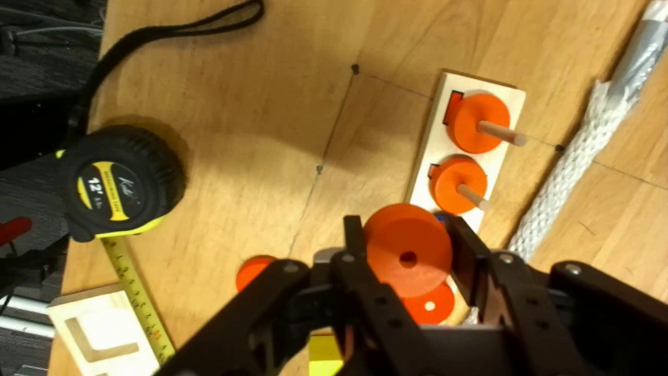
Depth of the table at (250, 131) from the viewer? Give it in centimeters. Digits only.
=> 24
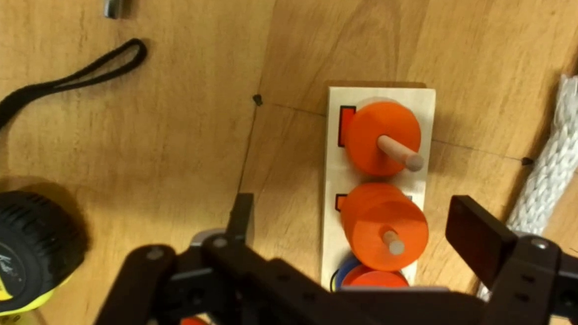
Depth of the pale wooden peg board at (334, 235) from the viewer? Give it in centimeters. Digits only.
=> 21
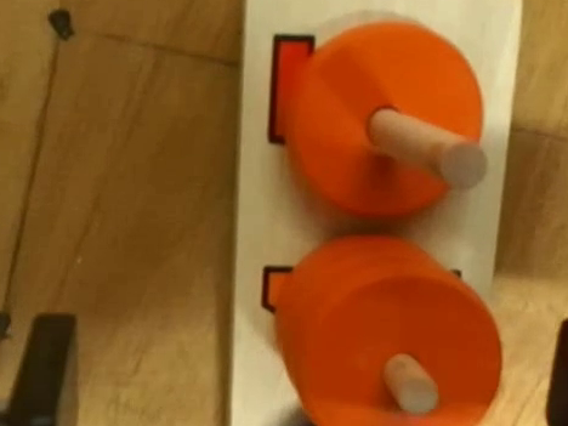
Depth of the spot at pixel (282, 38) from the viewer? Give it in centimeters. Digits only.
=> 18
